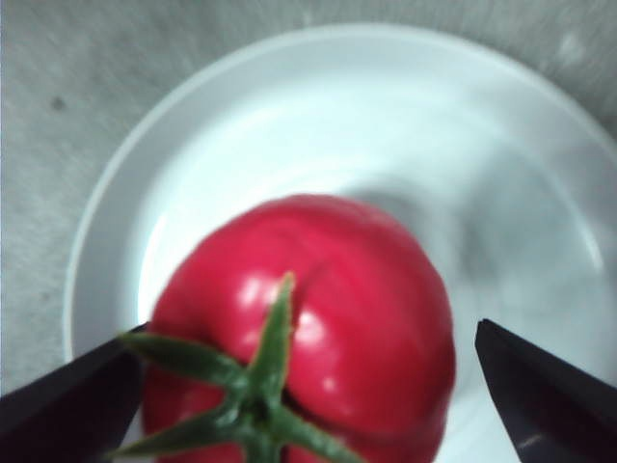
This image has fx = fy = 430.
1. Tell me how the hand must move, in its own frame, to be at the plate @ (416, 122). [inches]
Go 1.3 in to the right, 2.1 in up and 1.7 in forward.
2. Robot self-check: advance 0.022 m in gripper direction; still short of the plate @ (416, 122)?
yes
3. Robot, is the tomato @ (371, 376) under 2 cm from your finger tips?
no
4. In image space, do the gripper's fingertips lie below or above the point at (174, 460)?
The gripper's fingertips appear above the point at (174, 460) in the picture.
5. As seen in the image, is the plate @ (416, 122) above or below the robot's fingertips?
In the image, the plate @ (416, 122) is above the robot's fingertips.
